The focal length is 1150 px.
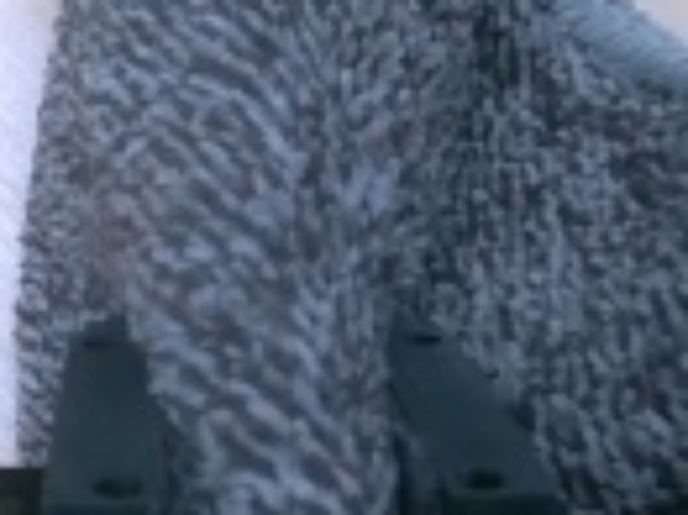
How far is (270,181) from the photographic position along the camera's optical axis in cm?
9.1

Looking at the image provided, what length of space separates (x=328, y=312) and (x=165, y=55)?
0.027 metres

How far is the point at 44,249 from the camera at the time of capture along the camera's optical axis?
10.3 centimetres

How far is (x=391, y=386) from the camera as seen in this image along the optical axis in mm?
87

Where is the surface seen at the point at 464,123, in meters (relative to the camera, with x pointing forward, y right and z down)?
(0.104, 0.010, -0.012)

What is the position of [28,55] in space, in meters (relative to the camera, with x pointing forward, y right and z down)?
(0.144, -0.040, -0.026)

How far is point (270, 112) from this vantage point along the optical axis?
94 mm

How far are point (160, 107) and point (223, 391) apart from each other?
0.086 ft

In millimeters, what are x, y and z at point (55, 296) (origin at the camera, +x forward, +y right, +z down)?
(101, -26, 4)

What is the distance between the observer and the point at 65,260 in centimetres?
9.9

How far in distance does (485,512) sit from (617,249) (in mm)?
31

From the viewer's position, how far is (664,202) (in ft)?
0.311

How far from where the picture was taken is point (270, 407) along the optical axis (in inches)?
3.19

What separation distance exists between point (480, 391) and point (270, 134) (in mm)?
26

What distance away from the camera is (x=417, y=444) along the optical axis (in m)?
0.078

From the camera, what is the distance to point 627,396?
0.306 ft
